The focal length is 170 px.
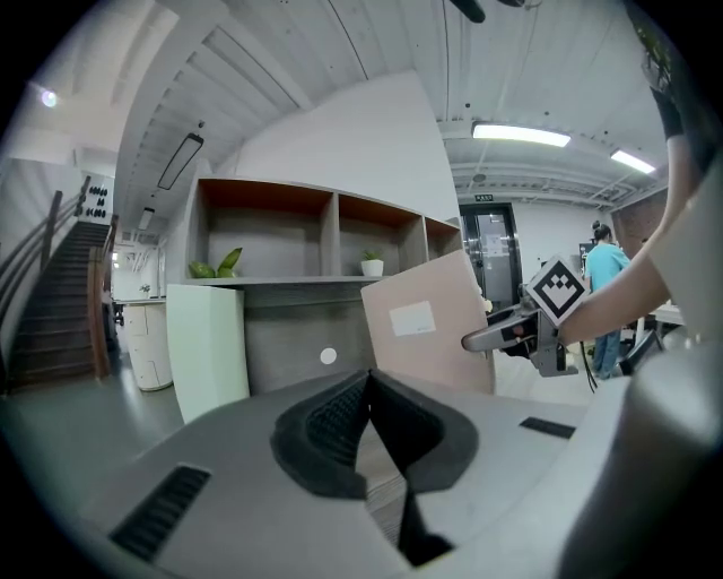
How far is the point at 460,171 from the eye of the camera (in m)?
2.123

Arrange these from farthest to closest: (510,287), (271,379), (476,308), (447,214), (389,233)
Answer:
(510,287) > (447,214) > (389,233) > (271,379) > (476,308)

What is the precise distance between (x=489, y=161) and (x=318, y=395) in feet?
10.504

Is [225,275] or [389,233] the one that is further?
[389,233]

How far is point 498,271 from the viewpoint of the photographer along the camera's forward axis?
9.640ft

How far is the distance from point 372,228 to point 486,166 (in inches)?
107.18

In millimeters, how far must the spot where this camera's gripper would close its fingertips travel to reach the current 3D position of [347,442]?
51

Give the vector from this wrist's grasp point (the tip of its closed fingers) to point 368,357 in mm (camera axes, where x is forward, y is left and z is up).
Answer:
(450, -6, -186)

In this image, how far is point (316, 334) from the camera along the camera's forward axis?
476mm

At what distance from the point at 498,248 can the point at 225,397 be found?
4133 mm

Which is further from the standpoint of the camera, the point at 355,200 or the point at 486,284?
the point at 486,284

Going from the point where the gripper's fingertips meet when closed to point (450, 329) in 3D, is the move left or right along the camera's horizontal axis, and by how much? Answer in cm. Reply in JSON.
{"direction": "right", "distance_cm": 12.6}

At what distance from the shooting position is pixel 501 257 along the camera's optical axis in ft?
9.550

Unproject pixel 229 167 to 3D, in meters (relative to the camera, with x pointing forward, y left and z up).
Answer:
(1.294, 1.419, 1.267)

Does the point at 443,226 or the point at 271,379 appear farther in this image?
the point at 443,226

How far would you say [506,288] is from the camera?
2.874 meters

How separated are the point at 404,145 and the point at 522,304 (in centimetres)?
110.4

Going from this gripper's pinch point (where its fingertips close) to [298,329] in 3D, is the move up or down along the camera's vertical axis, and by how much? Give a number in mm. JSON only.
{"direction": "down", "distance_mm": 62}

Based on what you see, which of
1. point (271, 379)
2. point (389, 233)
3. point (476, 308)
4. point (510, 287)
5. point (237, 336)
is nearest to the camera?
point (476, 308)

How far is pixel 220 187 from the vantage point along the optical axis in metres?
0.270

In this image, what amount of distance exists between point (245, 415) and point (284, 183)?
405 millimetres

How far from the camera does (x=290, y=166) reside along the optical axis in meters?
1.083

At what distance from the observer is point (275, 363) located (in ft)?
1.349

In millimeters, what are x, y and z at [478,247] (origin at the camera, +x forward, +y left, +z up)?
(3090, -2339, 845)

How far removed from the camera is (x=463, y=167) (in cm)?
200.9

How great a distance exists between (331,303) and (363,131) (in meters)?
1.212

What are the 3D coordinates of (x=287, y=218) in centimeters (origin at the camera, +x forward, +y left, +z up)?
(44.1, 21.9, 19.7)
